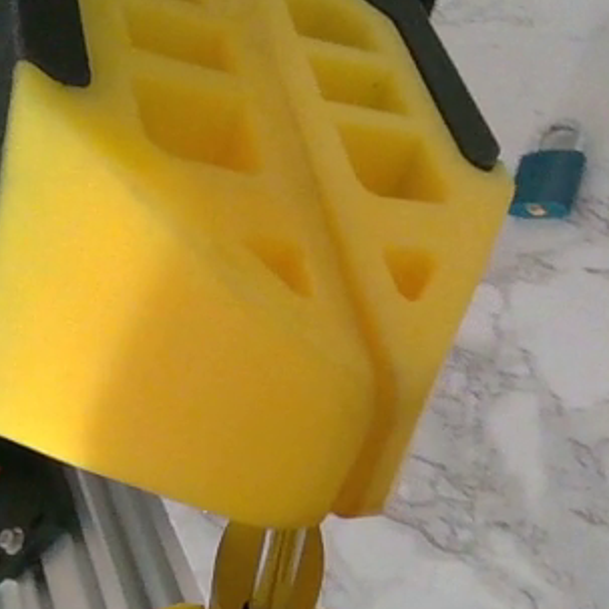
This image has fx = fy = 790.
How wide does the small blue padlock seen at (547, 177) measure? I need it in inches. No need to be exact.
1 inch
